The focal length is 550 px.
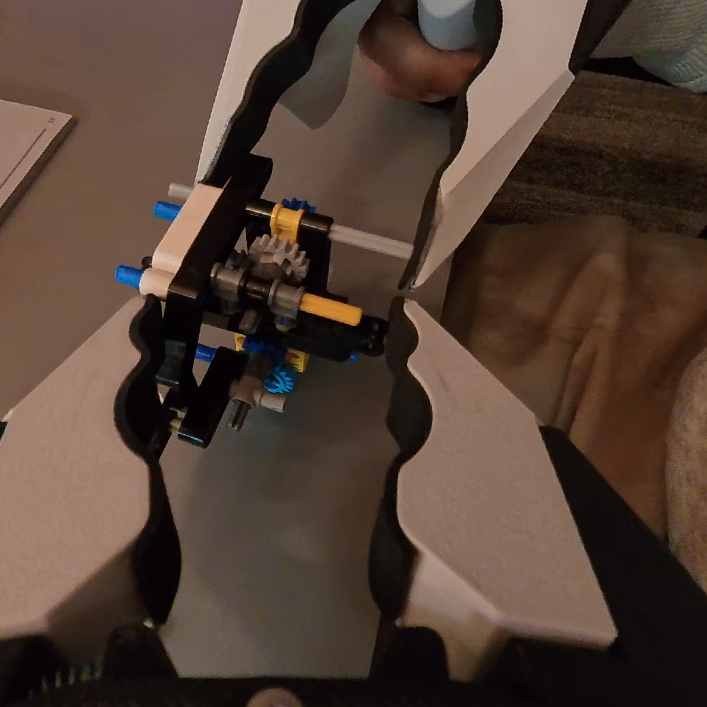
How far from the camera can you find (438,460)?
0.283ft

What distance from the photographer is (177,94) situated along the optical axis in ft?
0.871

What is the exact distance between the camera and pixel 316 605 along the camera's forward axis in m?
0.158

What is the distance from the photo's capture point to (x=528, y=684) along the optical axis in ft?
0.202

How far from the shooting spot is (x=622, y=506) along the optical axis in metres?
0.083

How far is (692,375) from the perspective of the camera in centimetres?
20.7

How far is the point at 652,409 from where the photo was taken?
9.05 inches

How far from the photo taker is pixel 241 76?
0.488ft
